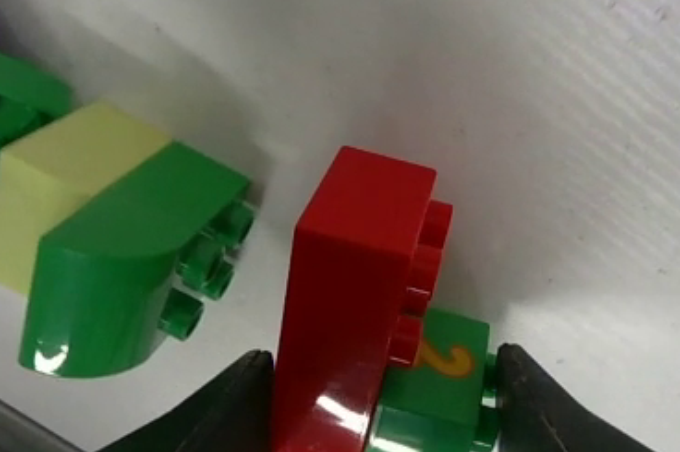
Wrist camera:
Sliding the green lego at (169, 222) straight sideways out of the frame, which way is the longer trip, left or right?
Answer:
right
From the camera's viewpoint, on which side of the green lego at (169, 222) is the yellow-green brick at (52, 170) located: left or right?
Answer:
left
